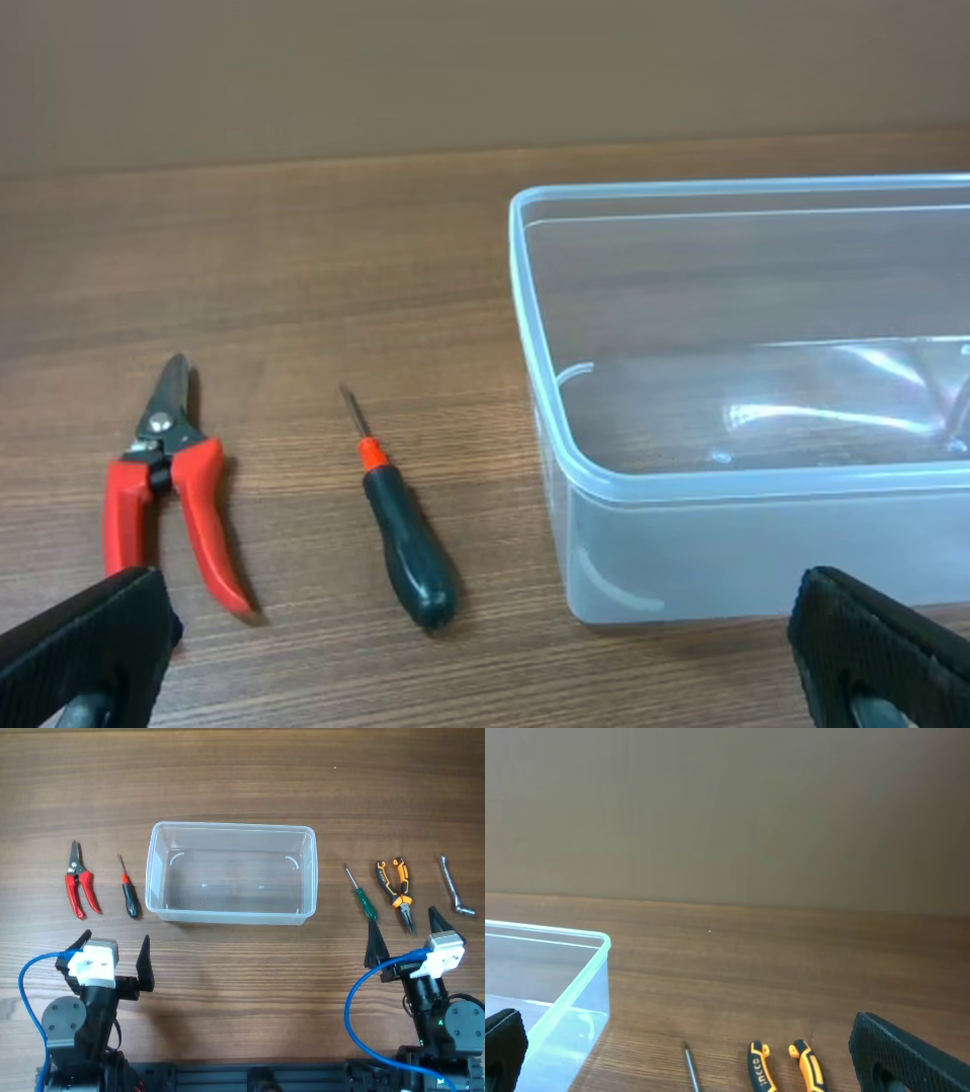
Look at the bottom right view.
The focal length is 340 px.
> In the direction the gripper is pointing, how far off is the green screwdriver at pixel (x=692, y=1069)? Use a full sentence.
Only counting the approach direction, the green screwdriver at pixel (x=692, y=1069) is forward of the fingertip plane by 5.7 inches.
